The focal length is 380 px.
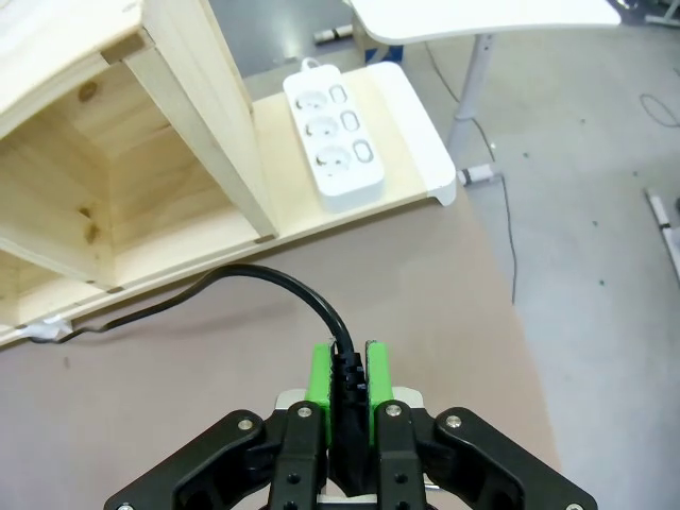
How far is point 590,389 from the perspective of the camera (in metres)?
1.17

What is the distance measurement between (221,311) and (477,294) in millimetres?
299

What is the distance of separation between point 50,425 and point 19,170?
384 millimetres

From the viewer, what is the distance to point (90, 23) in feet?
0.44

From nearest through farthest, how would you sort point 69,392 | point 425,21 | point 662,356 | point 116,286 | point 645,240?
point 116,286, point 69,392, point 425,21, point 662,356, point 645,240

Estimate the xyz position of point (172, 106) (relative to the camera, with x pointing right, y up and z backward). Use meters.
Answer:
(-0.092, 0.086, -0.185)

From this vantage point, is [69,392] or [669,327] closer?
[69,392]

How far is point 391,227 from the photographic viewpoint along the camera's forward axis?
45.1 centimetres

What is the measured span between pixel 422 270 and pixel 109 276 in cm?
35.6

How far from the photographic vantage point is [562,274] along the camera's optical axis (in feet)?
4.24

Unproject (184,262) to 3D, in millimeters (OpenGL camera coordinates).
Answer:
(-168, 0, -389)

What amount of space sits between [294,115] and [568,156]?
148.3cm

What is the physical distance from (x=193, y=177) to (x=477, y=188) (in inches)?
48.95

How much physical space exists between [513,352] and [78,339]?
0.57 metres

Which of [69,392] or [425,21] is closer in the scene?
[69,392]

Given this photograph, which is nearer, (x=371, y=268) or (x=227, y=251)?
(x=227, y=251)

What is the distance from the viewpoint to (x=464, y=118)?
0.99 meters

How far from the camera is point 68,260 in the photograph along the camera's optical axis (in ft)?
1.01

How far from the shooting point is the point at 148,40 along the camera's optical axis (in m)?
0.14

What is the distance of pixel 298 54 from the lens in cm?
174.0

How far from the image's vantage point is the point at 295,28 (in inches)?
70.97

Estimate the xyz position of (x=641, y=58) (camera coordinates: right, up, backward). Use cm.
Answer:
(185.4, 126.0, -158.7)

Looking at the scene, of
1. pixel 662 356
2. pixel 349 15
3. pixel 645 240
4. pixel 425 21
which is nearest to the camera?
pixel 425 21
